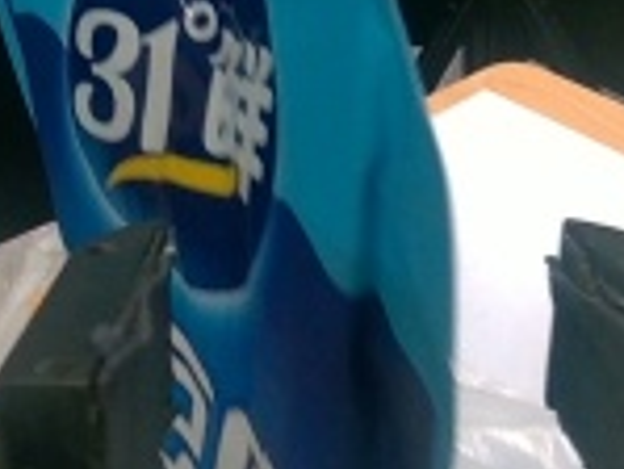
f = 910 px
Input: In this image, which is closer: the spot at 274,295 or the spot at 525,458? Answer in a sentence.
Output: Between the spot at 274,295 and the spot at 525,458, the lens is nearest to the spot at 274,295.
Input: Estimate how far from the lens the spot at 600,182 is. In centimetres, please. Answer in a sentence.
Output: The z-distance from the camera to the spot at 600,182 is 45.6 cm.
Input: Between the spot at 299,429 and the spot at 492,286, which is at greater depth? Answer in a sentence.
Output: Of the two, the spot at 299,429 and the spot at 492,286, the farther is the spot at 492,286.
